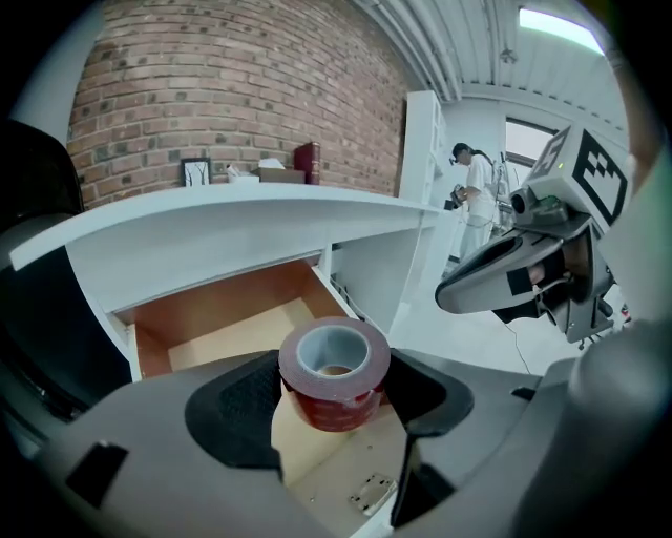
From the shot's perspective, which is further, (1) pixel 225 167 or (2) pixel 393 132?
(2) pixel 393 132

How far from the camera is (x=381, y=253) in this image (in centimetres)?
77.9

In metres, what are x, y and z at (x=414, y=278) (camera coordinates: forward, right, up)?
(1.024, 0.538, -0.052)

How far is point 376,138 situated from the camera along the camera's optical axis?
3.393 ft

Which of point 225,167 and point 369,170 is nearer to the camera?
point 225,167

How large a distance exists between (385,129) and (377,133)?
0.520 feet

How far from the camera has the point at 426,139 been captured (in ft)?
3.613

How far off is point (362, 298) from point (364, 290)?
6.4cm

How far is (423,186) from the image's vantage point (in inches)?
50.53

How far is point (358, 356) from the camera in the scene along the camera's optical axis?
0.307 ft

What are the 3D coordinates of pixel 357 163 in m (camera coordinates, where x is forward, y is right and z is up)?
(1.003, 0.157, 0.771)

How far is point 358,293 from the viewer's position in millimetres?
967

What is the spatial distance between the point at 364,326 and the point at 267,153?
81.3 cm

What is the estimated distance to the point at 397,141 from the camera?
49.16 inches

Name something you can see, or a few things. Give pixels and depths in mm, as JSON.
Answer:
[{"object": "roll", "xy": [334, 377], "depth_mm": 66}]

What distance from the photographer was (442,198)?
194.3 centimetres

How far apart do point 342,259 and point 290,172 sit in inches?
22.21
